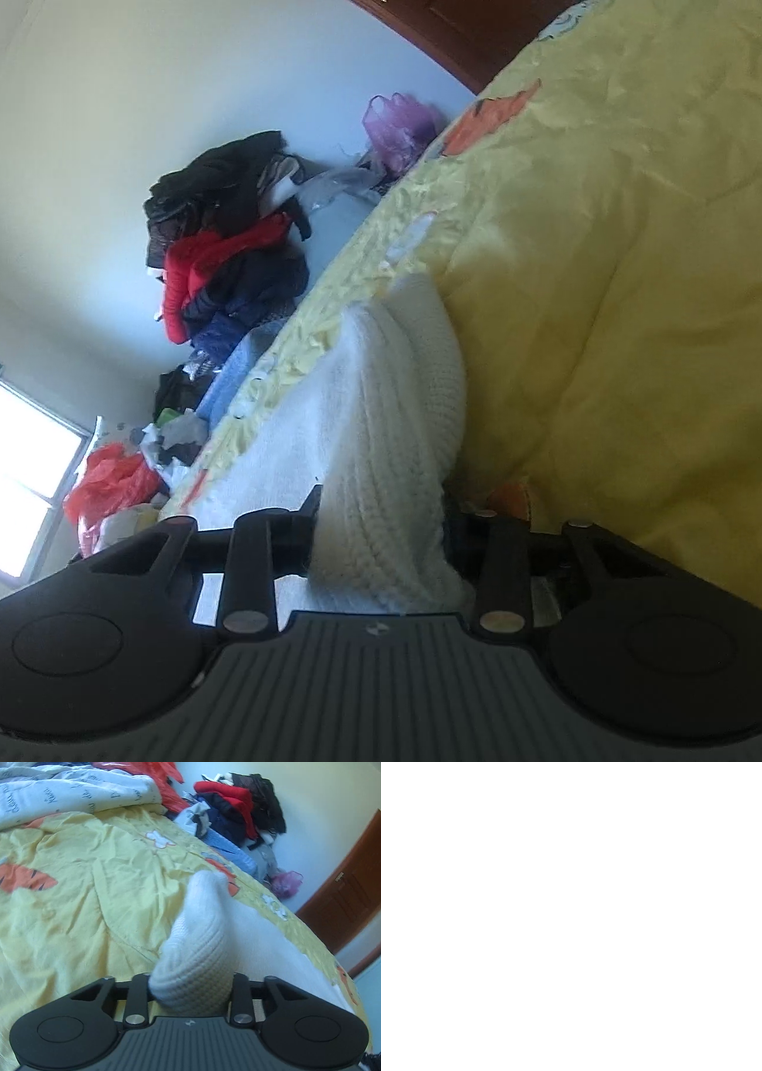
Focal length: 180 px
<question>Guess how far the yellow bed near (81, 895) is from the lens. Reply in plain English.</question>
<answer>That's 6.4 inches.</answer>
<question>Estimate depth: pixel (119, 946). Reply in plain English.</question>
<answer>It's about 5.8 inches away.</answer>
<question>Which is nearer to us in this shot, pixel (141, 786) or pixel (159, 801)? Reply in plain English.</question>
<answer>That would be pixel (141, 786).</answer>
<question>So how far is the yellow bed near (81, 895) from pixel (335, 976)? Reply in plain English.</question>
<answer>Roughly 24.5 inches in a straight line.</answer>
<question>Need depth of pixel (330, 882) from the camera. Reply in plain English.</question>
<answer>Approximately 67.0 inches.</answer>
